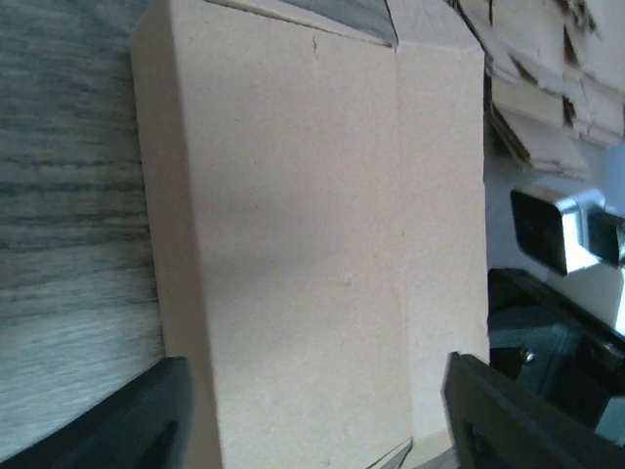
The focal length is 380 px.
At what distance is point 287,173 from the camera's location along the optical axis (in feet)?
0.404

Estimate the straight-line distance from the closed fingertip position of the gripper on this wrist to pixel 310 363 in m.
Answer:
0.037

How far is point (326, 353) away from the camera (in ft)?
0.439

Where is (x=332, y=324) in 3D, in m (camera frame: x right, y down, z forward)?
(0.006, 0.031, 0.135)

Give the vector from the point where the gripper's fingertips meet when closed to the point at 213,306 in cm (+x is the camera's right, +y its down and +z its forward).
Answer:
(-3.1, -1.5, 1.7)

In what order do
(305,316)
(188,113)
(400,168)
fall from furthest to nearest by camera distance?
(400,168) → (305,316) → (188,113)

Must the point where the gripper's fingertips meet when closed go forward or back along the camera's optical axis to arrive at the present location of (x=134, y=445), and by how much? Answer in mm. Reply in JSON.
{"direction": "back", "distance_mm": 28}

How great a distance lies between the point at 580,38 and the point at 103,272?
544 millimetres

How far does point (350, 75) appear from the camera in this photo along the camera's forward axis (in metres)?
0.135

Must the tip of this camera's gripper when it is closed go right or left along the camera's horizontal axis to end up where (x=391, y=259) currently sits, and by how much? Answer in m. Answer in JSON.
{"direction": "right", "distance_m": 0.028}

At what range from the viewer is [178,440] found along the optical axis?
0.280 ft

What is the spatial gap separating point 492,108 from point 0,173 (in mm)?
336

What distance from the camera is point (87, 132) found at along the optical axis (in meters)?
0.134

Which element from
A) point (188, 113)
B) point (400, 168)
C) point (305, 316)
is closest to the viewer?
point (188, 113)

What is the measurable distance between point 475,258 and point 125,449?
0.158 meters

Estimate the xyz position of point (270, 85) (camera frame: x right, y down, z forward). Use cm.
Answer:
(-1.4, -4.7, 11.8)

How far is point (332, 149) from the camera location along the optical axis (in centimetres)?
13.3

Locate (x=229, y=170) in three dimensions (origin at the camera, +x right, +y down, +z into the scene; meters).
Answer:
(-0.026, -0.020, 0.112)

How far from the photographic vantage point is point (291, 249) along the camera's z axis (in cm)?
12.6

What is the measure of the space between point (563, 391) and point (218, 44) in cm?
22.3

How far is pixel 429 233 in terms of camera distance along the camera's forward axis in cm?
15.7

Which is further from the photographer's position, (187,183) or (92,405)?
(92,405)

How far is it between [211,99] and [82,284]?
0.082 metres

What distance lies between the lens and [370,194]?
14.1 centimetres

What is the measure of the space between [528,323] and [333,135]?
0.141 meters

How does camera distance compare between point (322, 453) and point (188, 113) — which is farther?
point (322, 453)
